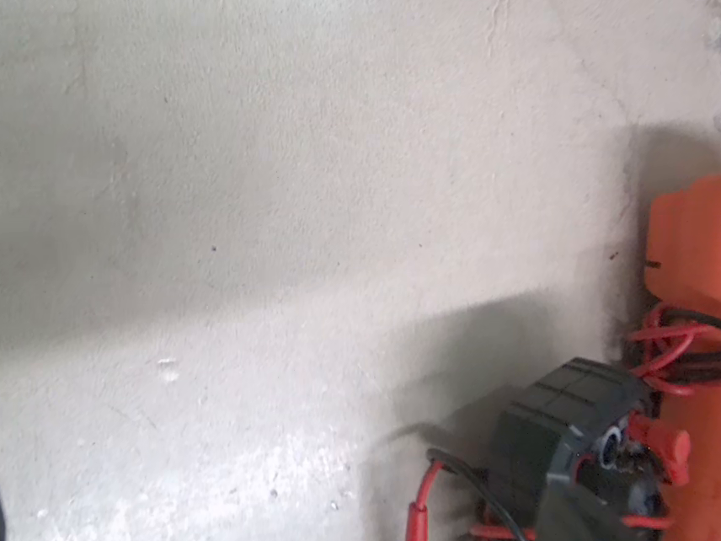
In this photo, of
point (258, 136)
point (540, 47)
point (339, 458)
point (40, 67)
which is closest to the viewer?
point (40, 67)

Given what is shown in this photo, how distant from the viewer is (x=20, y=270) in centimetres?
15.2

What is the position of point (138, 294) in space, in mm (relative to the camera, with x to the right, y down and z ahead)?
(-69, 7, 169)

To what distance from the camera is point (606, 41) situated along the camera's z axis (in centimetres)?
25.9

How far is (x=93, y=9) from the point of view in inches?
6.15

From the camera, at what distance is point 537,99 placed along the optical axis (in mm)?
241

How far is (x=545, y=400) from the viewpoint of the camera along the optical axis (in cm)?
20.3

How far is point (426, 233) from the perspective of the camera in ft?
0.716

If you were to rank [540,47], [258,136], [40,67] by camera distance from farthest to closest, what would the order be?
[540,47] > [258,136] > [40,67]

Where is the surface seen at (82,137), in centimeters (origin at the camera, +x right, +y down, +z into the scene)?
(-8.4, -3.7, 15.7)

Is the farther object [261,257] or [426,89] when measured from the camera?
[426,89]

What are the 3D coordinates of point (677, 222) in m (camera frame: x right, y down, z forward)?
(0.129, -0.021, 0.257)

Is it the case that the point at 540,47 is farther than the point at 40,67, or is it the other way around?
the point at 540,47

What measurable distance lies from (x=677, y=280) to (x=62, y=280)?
238 millimetres

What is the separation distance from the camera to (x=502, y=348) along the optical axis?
0.238 metres

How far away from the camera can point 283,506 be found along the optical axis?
0.197m

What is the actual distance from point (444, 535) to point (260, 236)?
126 millimetres

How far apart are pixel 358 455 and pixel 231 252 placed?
0.268 ft

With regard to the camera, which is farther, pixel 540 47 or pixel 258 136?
pixel 540 47

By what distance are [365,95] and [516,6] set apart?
3.22 inches

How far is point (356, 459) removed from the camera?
20.9 cm

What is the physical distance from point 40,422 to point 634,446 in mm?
189

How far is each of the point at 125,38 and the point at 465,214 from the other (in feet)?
0.452
